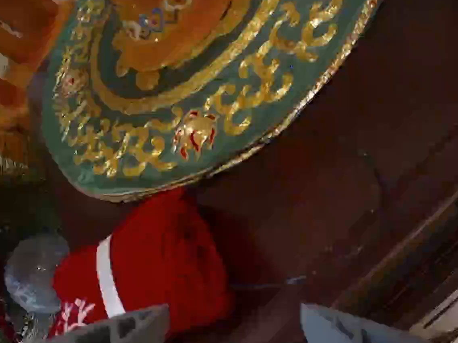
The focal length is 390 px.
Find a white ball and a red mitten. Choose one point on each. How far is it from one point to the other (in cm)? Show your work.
White ball: pixel (32, 263), depth ≈ 35.7 cm
Red mitten: pixel (161, 258), depth ≈ 12.7 cm
Gap across the image ≈ 17.1 cm
Depth gap = 35.7 - 12.7 = 23.0 cm
Straight-line distance = √(gap across the image² + depth gap²) = √(17.1² + 23.0²) = 28.7 cm
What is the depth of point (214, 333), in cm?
15.0
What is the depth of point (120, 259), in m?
0.143
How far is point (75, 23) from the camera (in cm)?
29.8
